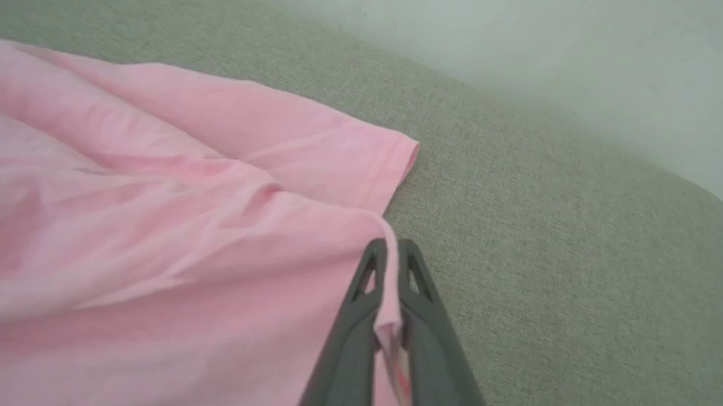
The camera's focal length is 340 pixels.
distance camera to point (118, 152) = 183 mm
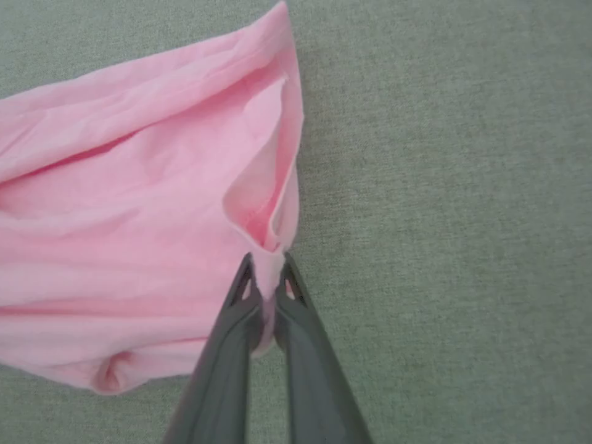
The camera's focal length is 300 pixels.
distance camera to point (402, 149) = 149 mm
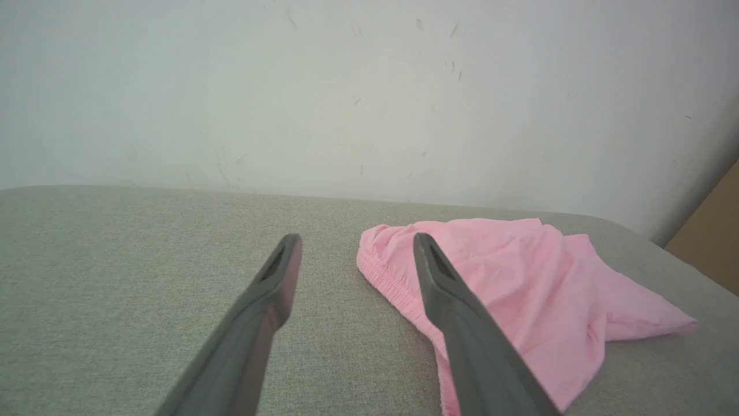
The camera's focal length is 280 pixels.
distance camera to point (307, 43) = 447 mm
